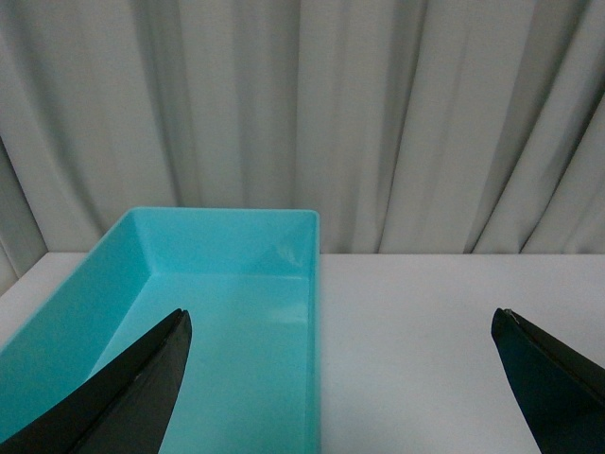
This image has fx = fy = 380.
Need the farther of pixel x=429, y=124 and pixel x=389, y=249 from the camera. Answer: Pixel x=389, y=249
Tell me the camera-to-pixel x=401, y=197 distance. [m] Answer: 0.511 m
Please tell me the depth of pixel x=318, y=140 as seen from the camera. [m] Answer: 0.465 m
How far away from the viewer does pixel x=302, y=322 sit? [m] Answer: 0.446 m
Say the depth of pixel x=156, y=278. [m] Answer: 0.510 m
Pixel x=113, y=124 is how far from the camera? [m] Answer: 0.444 m
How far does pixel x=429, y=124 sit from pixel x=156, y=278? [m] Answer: 0.403 m
